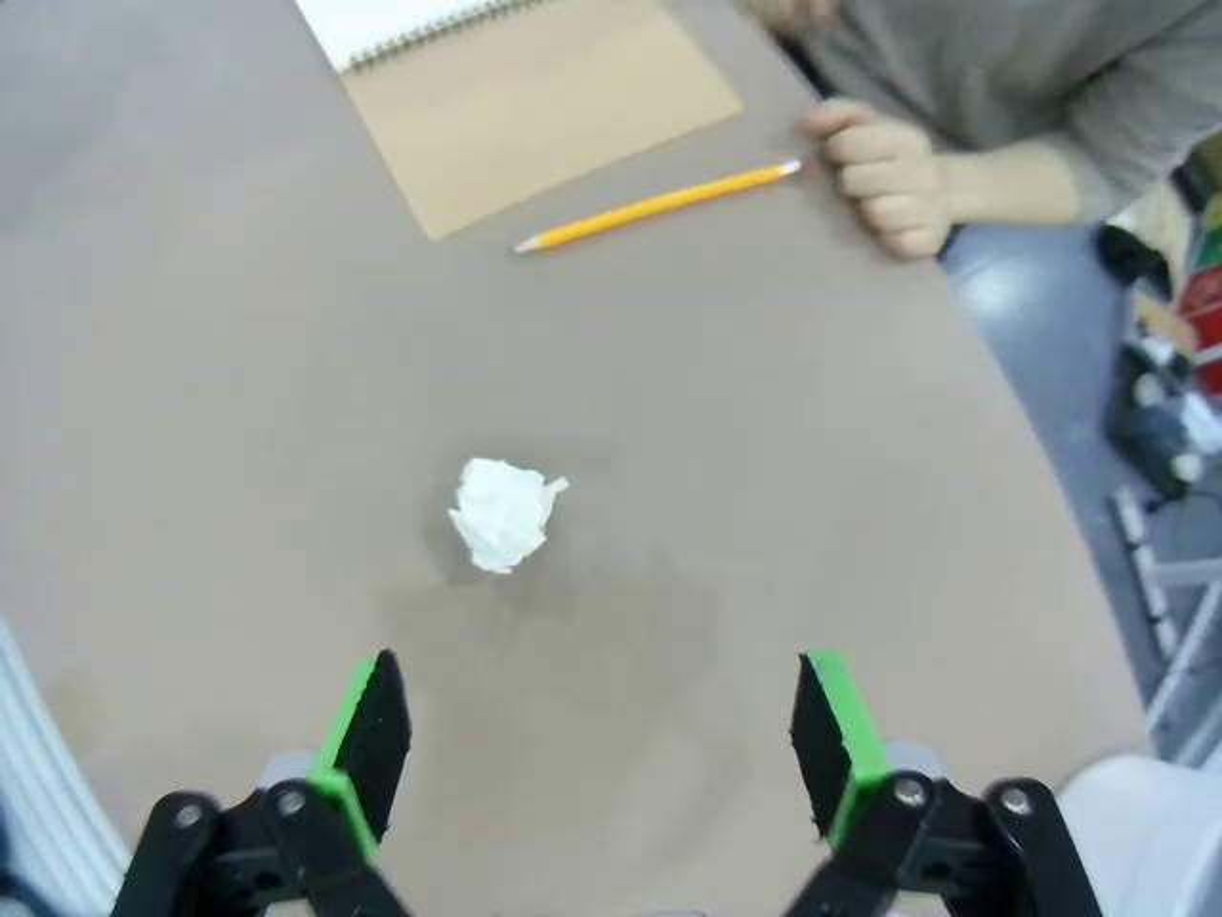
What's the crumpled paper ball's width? 4.3 centimeters
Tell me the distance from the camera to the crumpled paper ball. 30.5 centimeters
